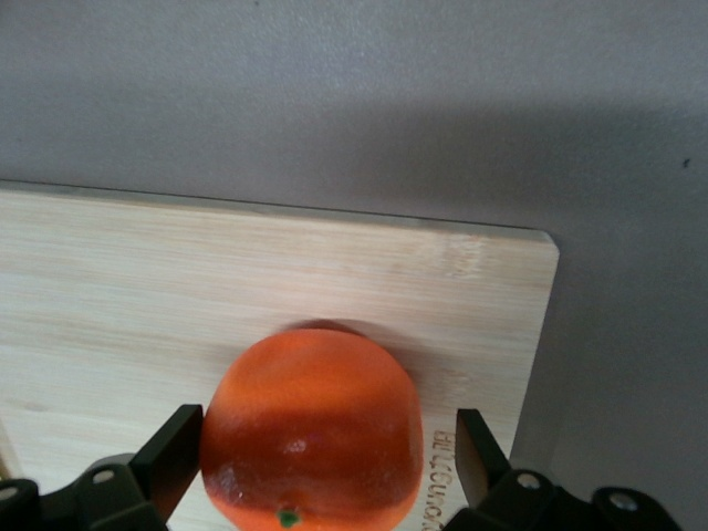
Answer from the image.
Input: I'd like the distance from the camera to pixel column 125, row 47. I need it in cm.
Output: 15.0 centimetres
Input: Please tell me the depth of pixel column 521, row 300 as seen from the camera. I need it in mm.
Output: 153 millimetres
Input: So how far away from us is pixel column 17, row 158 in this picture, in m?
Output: 0.172 metres
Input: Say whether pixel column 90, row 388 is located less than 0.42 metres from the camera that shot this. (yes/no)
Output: yes
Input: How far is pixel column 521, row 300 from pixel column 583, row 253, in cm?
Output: 2.9 centimetres
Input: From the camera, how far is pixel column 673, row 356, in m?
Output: 0.164 metres
